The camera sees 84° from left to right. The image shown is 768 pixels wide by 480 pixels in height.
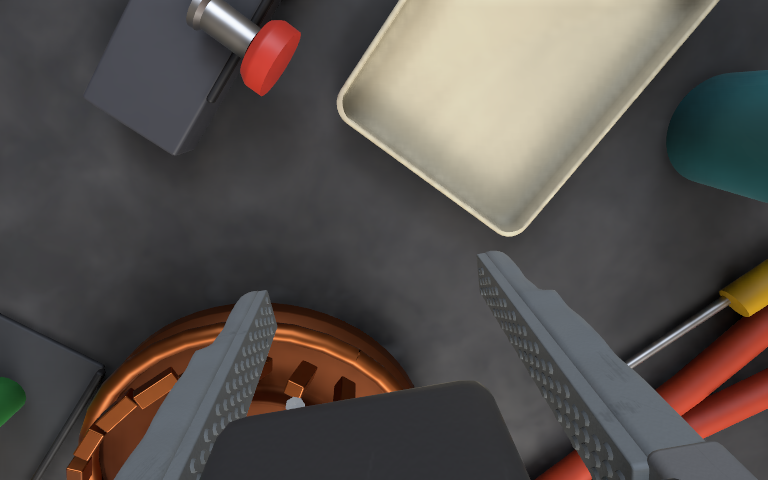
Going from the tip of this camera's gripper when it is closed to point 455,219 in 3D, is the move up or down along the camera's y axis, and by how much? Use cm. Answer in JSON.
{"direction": "up", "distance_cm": 3.3}

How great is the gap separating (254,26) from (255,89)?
2.7 centimetres

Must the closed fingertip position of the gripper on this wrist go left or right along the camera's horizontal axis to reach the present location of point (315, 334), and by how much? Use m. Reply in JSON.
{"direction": "left", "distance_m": 0.038}

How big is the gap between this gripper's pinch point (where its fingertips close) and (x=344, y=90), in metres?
0.11

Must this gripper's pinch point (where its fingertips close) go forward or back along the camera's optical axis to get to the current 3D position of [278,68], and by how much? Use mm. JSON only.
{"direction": "forward", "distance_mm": 32}

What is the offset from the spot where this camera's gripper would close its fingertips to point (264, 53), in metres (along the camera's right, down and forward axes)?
(-0.047, -0.099, 0.014)

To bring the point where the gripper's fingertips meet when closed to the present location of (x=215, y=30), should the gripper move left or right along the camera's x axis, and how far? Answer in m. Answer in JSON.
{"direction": "left", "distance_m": 0.070}

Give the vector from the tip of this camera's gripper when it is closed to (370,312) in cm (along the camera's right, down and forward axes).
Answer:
(-0.6, 2.9, 11.8)

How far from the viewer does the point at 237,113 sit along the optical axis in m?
0.24

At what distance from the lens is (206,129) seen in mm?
242

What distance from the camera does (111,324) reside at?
10.97 inches

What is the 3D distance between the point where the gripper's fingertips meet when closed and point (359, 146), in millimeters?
112

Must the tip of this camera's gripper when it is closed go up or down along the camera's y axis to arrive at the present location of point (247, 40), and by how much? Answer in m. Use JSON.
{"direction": "up", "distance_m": 0.107}

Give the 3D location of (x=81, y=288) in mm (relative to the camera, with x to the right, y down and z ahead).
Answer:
(-191, 31, 269)

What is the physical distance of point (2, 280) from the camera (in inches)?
10.43

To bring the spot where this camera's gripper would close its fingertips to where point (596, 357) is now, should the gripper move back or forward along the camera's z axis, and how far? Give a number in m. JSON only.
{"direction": "back", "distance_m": 0.071}

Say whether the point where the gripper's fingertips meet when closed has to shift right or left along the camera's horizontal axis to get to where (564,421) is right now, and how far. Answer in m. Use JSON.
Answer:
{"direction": "right", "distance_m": 0.044}

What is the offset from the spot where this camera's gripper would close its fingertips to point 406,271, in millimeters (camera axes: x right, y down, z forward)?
(18, 1, 110)

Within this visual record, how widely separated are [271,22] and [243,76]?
2.6cm

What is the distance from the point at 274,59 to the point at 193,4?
0.04 metres
